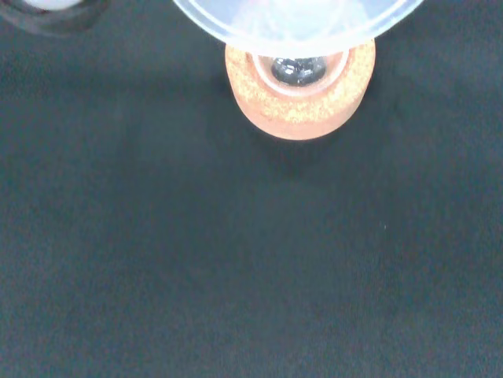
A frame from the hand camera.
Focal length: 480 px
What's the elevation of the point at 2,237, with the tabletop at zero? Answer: Its height is 0.0 cm.
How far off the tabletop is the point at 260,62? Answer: Its height is 3.0 cm.
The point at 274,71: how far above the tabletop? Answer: Its height is 3.0 cm.
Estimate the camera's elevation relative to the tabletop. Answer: The camera is at 26.4 cm.
